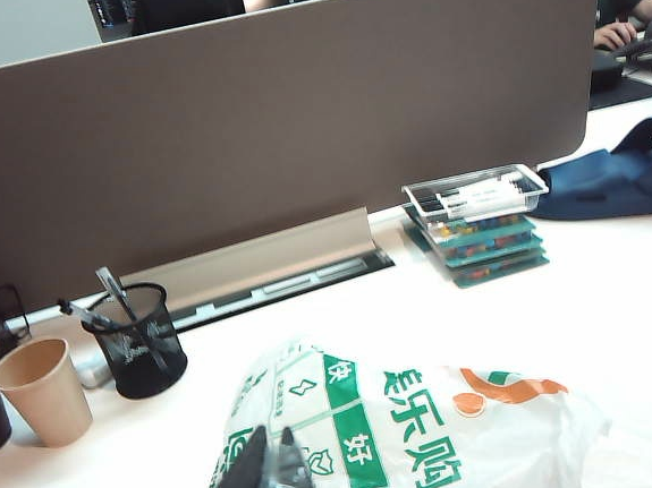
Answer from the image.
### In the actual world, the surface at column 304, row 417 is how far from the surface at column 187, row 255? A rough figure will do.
19 inches

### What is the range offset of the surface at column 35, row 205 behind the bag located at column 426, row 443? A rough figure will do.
15 inches

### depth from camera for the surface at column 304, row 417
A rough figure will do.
13 inches

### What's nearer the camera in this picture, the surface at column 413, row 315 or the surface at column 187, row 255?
The surface at column 413, row 315

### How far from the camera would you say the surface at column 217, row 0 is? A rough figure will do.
73 inches

